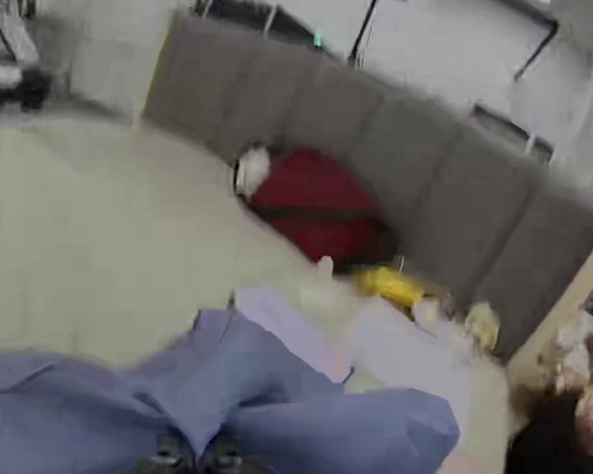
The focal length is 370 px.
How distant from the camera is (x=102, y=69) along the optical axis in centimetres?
242.8

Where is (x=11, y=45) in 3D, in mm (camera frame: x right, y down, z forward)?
(-1579, -1214, 1551)

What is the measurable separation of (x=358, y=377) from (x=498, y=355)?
40.0 cm

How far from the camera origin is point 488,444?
397 millimetres

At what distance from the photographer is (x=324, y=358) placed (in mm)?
395

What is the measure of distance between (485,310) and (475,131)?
31.0 centimetres

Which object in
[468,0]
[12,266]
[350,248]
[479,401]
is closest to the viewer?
[12,266]

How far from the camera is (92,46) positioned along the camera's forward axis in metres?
2.392

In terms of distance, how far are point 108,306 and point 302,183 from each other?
0.414 meters

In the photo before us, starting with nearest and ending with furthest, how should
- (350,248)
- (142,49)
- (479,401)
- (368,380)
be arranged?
1. (368,380)
2. (479,401)
3. (350,248)
4. (142,49)

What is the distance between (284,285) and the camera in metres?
0.501

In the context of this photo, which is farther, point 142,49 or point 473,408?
point 142,49

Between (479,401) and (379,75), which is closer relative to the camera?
(479,401)

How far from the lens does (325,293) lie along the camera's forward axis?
509 mm

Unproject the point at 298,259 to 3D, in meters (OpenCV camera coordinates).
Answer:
(0.004, 0.035, 0.592)

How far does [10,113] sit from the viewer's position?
1647 mm

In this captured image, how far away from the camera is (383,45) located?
245.93 inches

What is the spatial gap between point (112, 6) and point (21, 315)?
2.935 meters

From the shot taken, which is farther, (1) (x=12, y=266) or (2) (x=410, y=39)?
(2) (x=410, y=39)

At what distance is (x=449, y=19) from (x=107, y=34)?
5.956 metres

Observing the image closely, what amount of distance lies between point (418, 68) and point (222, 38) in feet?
21.167

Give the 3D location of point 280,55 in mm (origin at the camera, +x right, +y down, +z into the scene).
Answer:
(-16, -398, 761)

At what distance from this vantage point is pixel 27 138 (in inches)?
22.51
